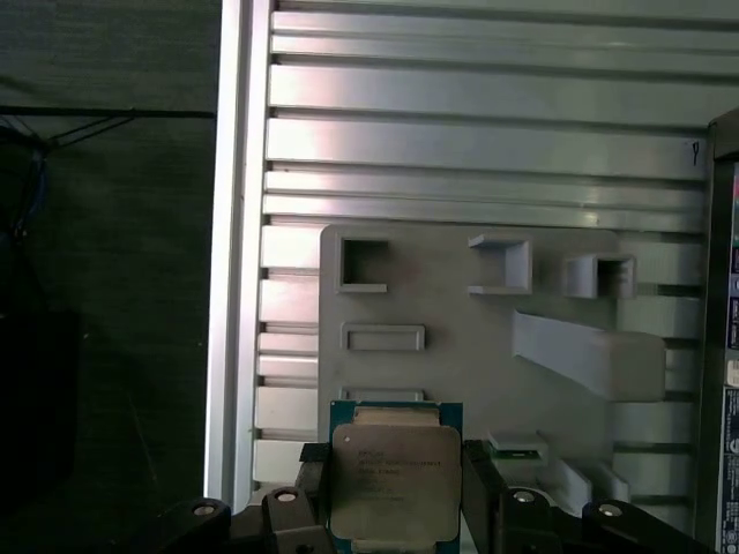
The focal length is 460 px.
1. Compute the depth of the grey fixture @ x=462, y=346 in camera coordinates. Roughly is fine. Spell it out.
Three hundred thirty-four millimetres.
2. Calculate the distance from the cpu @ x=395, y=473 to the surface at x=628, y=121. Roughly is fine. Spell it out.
Three hundred twenty-two millimetres.
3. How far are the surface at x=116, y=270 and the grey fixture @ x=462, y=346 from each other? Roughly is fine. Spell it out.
One thousand one hundred twenty-three millimetres.
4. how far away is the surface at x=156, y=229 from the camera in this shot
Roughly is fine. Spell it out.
One thousand one hundred eighty-nine millimetres.
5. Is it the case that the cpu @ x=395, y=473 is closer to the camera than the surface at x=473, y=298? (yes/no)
Yes.
